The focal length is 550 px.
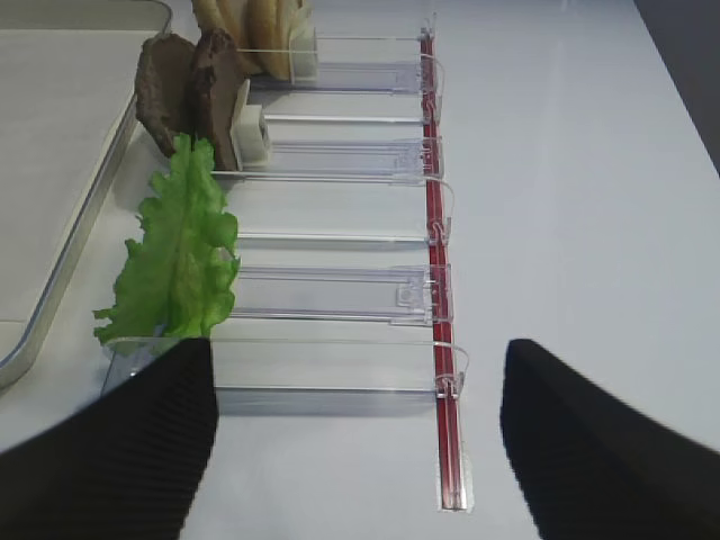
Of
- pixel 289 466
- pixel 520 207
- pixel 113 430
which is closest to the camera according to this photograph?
pixel 113 430

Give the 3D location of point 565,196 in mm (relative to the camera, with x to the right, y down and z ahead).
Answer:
(98, -28, 268)

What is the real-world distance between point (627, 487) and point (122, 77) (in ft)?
1.113

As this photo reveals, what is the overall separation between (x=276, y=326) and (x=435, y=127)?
14.3 cm

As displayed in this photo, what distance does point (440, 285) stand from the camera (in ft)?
0.781

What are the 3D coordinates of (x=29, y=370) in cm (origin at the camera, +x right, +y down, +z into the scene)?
(-13.0, 4.6, 21.6)

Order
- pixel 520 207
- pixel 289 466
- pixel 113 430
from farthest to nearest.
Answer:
pixel 520 207 → pixel 289 466 → pixel 113 430

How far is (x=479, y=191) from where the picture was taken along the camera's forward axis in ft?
0.888

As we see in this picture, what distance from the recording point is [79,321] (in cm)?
23.0

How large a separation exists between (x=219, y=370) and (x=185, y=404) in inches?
4.64

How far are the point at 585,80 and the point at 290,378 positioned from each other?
24.2 cm

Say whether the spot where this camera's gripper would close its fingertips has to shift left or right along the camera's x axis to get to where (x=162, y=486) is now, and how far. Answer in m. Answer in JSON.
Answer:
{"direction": "left", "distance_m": 0.034}

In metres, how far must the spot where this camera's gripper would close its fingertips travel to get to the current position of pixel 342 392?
0.093

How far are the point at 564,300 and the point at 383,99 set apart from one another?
0.153 m

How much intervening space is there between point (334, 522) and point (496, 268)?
0.404 ft

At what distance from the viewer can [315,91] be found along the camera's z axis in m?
0.318

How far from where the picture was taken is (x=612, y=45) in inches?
13.49

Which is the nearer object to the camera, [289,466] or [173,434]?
[173,434]

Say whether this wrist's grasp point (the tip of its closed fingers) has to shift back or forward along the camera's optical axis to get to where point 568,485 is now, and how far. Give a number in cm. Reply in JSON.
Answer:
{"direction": "back", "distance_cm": 3.3}

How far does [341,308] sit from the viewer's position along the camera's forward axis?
0.232 m

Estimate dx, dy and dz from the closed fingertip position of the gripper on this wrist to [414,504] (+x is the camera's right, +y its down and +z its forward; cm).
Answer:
(1.8, 6.0, 6.4)

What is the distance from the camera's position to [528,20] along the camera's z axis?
359mm

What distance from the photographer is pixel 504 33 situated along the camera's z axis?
13.84 inches

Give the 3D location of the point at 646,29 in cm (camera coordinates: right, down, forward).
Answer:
(18.1, -14.3, 35.4)

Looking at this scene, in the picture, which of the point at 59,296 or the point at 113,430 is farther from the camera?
the point at 59,296

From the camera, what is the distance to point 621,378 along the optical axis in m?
0.212

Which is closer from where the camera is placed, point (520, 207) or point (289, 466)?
point (289, 466)
